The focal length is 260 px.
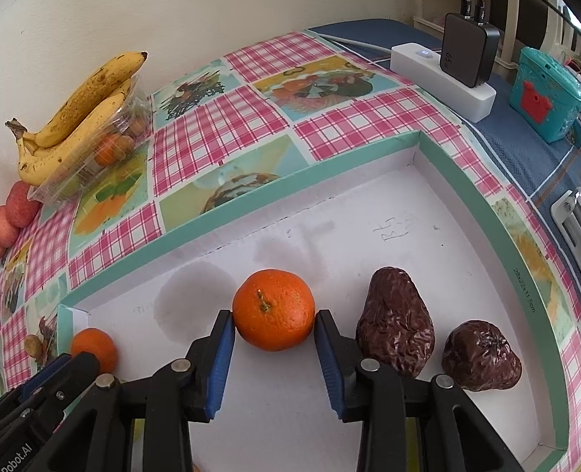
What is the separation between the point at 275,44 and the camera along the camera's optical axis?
295mm

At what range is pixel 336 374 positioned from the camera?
7.5cm

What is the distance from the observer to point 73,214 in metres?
0.218

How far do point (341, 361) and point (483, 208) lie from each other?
0.113 metres

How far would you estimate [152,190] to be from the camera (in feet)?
0.627

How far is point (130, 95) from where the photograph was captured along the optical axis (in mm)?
196

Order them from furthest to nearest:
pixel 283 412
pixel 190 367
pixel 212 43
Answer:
pixel 212 43 > pixel 283 412 > pixel 190 367

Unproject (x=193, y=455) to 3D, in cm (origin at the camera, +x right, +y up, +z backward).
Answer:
(-5.4, -12.7, -10.0)

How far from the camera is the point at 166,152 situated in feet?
0.703

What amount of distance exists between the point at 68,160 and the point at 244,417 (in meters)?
0.286

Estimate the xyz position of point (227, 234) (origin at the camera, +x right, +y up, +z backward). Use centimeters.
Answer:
(-3.8, 0.1, -15.3)

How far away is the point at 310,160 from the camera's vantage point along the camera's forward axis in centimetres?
17.5

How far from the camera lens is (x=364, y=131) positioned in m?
0.176

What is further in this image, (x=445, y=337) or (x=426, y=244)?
(x=426, y=244)

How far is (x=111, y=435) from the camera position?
0.038m

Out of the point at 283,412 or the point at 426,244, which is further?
the point at 426,244

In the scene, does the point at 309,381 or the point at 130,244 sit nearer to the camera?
the point at 309,381

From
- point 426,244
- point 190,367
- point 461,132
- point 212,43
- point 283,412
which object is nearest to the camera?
point 190,367

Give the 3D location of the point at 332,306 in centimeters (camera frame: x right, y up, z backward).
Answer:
(2.2, -3.7, -13.0)

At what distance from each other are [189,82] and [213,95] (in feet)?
0.259

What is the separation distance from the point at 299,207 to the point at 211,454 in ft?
0.520

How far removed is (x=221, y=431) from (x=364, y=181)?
0.173m
